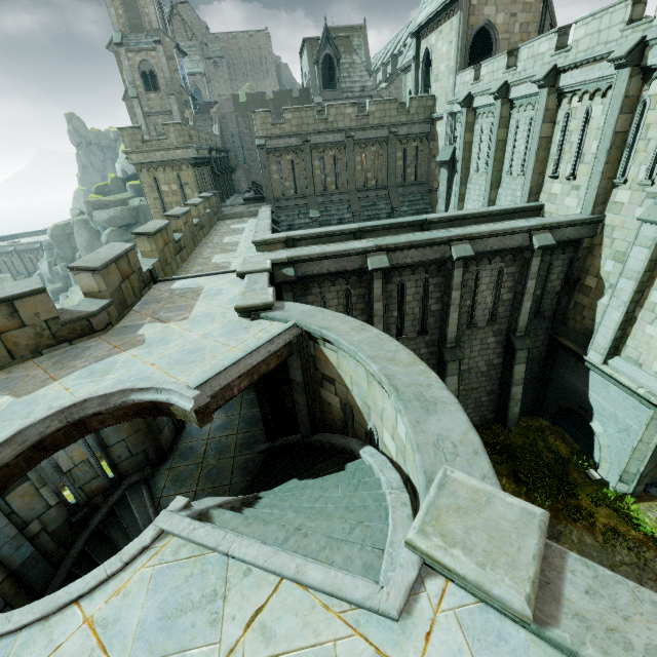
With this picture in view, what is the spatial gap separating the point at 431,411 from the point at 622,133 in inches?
545

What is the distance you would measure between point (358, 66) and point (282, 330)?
142 feet

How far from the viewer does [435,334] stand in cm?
1446

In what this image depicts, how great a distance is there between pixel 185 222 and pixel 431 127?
65.8ft

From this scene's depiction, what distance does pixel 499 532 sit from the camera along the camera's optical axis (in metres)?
2.81

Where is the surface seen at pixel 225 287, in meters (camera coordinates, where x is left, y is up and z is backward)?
(3.13, 1.23, -9.96)

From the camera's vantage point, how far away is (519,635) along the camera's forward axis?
251 centimetres

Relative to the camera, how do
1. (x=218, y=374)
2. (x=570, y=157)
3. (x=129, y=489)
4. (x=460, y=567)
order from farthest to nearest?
(x=570, y=157) > (x=129, y=489) > (x=218, y=374) > (x=460, y=567)

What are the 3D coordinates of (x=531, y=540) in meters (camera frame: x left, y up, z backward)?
(-1.69, -1.76, -2.73)

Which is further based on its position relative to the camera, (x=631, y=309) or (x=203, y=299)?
(x=631, y=309)

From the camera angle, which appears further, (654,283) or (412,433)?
(654,283)

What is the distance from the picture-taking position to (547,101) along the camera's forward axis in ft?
45.9

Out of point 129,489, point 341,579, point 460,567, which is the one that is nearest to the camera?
point 460,567

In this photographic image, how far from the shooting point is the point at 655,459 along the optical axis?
1232 centimetres

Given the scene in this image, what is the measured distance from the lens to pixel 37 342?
7066mm

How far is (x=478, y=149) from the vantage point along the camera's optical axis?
19.9m

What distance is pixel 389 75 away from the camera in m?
55.4

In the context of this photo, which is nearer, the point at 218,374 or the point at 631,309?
the point at 218,374

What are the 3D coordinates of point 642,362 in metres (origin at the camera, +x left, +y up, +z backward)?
(-11.26, -1.23, -11.80)

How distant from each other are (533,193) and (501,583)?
1788 centimetres

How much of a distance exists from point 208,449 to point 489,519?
9.22 meters

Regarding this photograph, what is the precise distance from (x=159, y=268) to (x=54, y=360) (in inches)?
210

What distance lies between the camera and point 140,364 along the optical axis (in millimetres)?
6492
